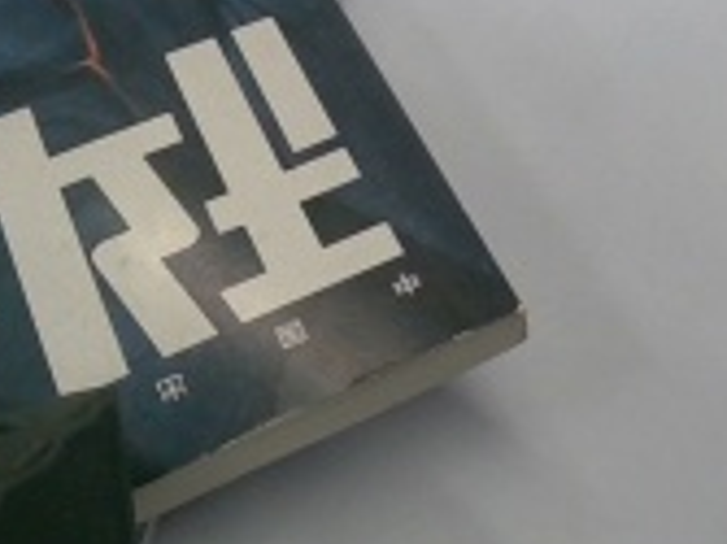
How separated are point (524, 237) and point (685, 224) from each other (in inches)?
0.92

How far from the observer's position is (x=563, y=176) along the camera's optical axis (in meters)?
0.14

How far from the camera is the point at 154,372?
0.320 feet

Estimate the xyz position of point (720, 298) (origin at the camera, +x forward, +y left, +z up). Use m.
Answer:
(0.126, -0.049, -0.003)

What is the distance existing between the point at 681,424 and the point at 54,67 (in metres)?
0.09

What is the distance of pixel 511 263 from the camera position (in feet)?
0.43

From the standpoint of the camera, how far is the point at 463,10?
158mm

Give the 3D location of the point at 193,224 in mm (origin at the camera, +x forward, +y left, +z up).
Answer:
(106, 17, 5)

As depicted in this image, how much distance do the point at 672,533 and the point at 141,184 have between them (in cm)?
7.4

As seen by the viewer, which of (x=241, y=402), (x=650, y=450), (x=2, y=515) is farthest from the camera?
(x=650, y=450)

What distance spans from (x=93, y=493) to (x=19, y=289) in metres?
0.03

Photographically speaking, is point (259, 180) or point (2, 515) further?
point (259, 180)

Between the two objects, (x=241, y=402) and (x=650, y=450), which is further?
(x=650, y=450)

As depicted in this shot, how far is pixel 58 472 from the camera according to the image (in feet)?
0.25

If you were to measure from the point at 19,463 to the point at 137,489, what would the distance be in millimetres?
19

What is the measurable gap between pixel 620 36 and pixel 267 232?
0.08 metres

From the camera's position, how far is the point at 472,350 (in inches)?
3.75

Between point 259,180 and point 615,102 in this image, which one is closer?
point 259,180

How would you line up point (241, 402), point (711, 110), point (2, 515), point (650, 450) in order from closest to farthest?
point (2, 515), point (241, 402), point (650, 450), point (711, 110)

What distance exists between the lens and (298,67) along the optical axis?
0.12 metres

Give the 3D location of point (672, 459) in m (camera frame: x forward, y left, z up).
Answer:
(0.115, -0.039, -0.024)

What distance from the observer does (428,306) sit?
9.5cm

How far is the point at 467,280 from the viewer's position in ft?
0.32
